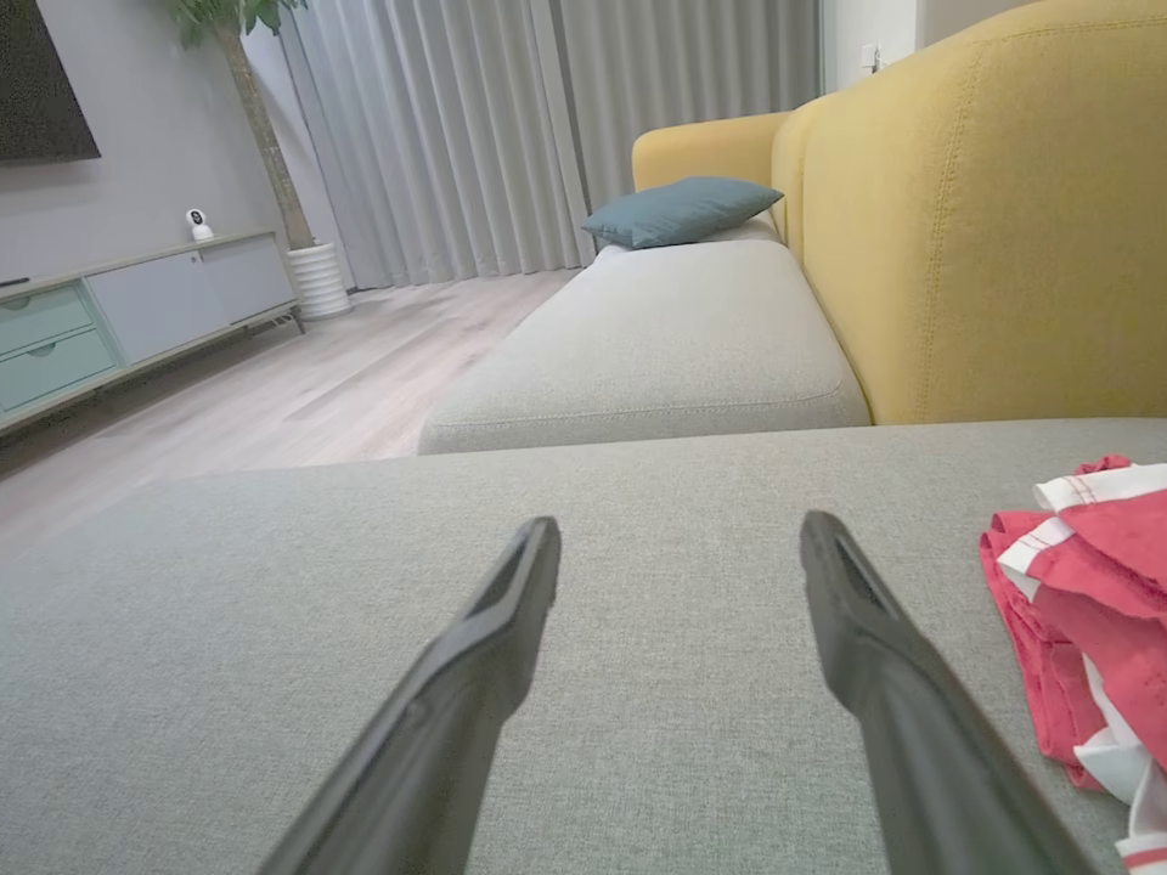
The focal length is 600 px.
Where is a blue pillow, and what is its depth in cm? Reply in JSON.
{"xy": [674, 214], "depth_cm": 166.1}
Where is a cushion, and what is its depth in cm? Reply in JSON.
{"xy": [678, 348], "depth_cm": 77.4}
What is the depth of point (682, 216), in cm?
165.5
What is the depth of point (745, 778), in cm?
23.0
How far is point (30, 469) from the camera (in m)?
1.744
